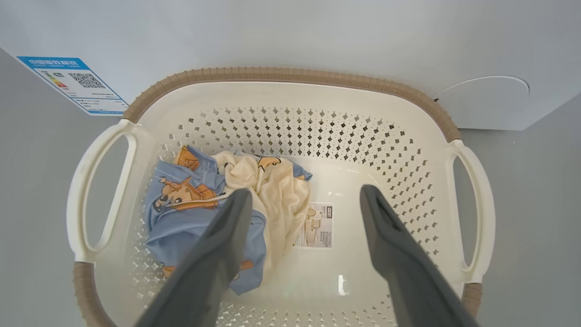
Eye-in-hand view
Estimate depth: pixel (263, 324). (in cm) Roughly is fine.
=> 26 cm, roughly.
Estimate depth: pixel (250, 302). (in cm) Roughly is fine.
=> 30 cm, roughly.
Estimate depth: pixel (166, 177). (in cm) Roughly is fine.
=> 27 cm, roughly.
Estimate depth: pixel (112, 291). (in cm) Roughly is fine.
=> 21 cm, roughly.
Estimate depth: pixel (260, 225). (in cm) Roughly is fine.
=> 28 cm, roughly.
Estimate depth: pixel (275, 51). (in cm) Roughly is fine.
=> 23 cm, roughly.
